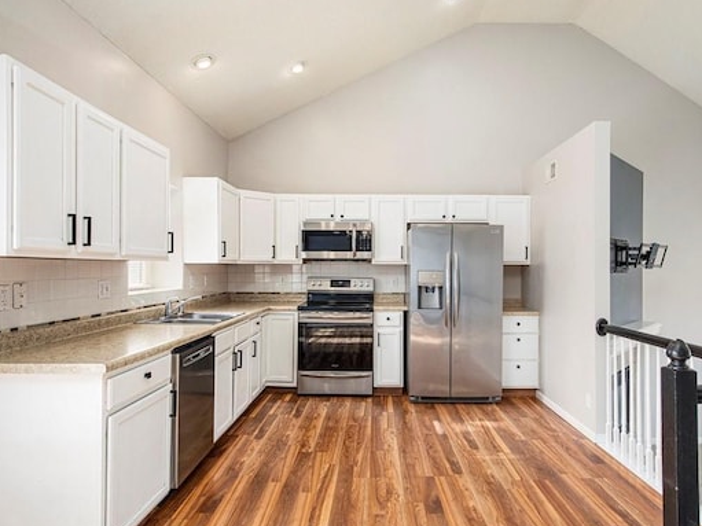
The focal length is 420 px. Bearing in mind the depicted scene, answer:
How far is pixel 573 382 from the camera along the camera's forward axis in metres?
3.43

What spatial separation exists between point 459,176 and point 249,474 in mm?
3840

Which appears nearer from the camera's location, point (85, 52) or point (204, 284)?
point (85, 52)

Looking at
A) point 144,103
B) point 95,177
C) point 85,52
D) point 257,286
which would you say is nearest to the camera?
point 95,177

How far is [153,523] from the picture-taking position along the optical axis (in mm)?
2238

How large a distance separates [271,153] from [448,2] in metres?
2.54

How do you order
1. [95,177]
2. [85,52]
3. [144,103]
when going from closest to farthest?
[95,177], [85,52], [144,103]

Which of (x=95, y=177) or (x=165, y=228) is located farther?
(x=165, y=228)

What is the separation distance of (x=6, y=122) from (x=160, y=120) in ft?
6.44

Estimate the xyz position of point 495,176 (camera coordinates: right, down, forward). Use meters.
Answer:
(1.75, -1.04, 4.92)

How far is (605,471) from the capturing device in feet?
8.52

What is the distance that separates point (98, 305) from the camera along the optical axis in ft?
9.25

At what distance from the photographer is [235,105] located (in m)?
4.40

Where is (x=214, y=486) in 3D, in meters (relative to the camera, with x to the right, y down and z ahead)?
(-0.81, 1.36, 2.58)

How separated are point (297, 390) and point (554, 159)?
3458 millimetres

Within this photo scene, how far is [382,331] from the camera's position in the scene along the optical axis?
4.42m

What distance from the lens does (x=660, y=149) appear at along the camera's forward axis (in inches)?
184

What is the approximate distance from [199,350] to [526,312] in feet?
10.5

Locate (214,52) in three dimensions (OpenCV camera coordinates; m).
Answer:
(-1.06, -1.66, 3.42)

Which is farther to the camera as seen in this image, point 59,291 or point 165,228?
point 165,228

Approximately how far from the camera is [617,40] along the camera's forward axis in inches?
181

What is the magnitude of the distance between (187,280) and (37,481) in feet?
7.97

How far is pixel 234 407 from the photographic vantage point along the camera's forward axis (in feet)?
11.3
